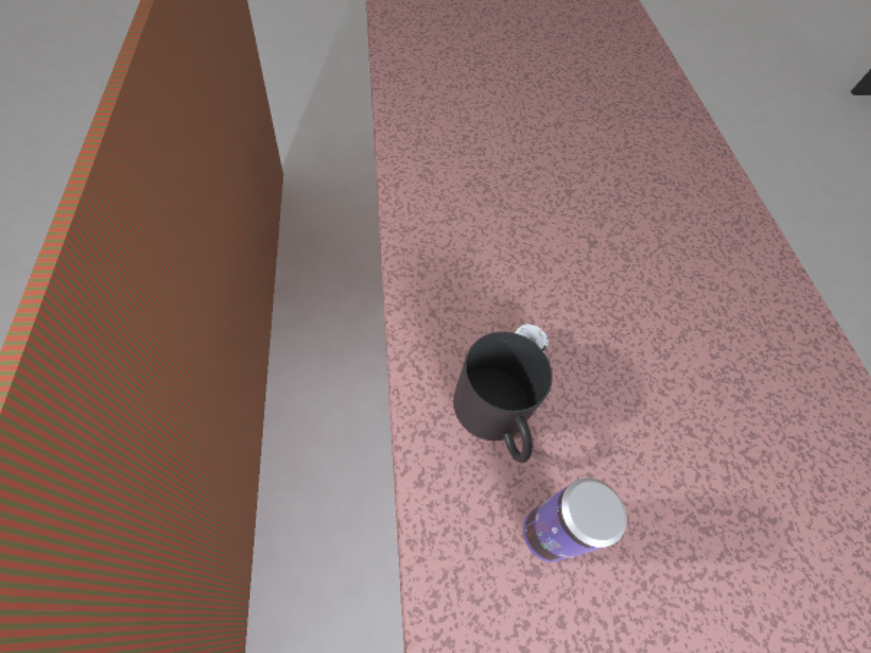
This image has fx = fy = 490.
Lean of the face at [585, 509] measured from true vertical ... 90 deg
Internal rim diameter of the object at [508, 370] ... 8.7 centimetres
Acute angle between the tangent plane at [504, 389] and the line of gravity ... 90 deg
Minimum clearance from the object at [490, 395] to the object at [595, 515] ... 4.0 centimetres
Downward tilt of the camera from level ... 59 deg
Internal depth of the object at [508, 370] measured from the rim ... 8.7 centimetres
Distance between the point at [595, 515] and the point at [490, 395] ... 20.4 centimetres
